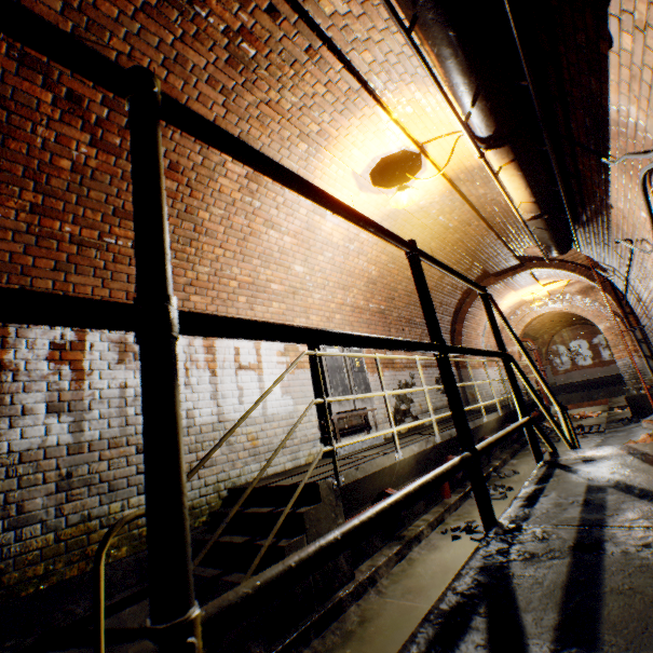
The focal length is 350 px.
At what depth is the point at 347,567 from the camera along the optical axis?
10.1 ft

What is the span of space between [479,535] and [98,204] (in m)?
5.18

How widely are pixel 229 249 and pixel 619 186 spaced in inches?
182

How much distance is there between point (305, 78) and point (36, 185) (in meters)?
2.67

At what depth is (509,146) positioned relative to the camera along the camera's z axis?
3161mm

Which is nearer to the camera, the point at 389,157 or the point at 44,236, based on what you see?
the point at 44,236

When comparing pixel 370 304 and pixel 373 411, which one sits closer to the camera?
pixel 373 411

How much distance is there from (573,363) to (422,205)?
2705 cm

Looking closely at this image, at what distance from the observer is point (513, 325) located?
15.5 metres

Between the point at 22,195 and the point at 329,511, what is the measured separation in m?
3.86

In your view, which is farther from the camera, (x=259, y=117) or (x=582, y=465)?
(x=259, y=117)

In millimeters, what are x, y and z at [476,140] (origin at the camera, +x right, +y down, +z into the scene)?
(1375, -1704, 3143)

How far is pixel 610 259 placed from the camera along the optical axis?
6.81 meters

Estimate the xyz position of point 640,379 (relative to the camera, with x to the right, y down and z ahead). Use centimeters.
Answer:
(672, 112, 740)

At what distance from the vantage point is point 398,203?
16.5ft

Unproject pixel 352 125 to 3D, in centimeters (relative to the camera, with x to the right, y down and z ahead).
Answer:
(31, -238, 405)

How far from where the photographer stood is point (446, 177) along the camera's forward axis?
550cm

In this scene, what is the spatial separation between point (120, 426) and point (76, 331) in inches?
39.1

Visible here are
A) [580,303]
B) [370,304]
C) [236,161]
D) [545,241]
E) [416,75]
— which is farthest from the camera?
[580,303]

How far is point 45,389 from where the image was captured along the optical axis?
298 cm

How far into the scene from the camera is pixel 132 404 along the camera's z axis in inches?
136

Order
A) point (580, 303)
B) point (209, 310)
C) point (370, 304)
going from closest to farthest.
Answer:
1. point (209, 310)
2. point (370, 304)
3. point (580, 303)

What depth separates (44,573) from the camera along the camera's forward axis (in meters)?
2.65
